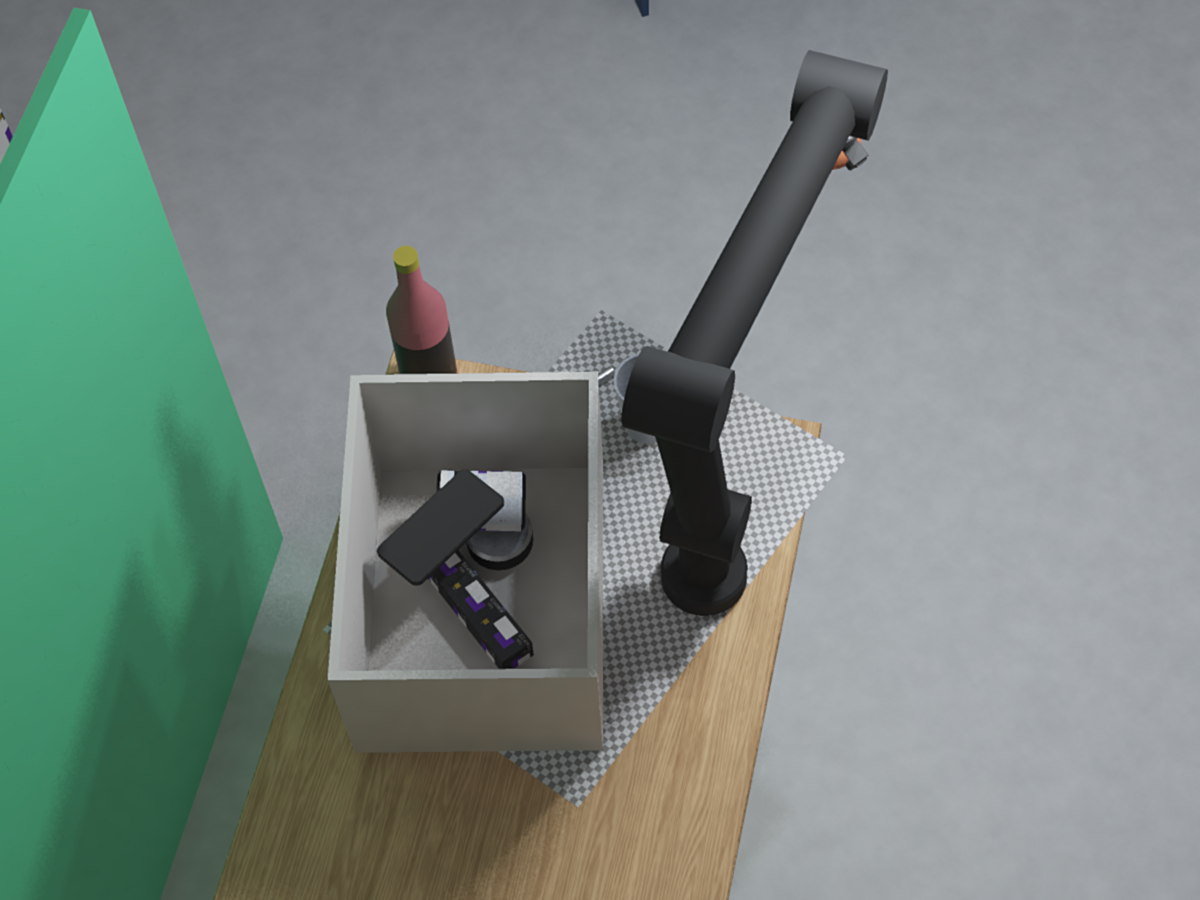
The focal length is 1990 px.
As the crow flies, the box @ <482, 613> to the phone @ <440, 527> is 0.12m.
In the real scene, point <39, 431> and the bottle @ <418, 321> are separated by 0.48m, point to point.
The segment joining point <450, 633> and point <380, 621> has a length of 0.09m.
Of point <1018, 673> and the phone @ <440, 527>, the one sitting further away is point <1018, 673>.
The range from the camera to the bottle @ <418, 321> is 2.47m.
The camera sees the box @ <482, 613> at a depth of 2.44m.
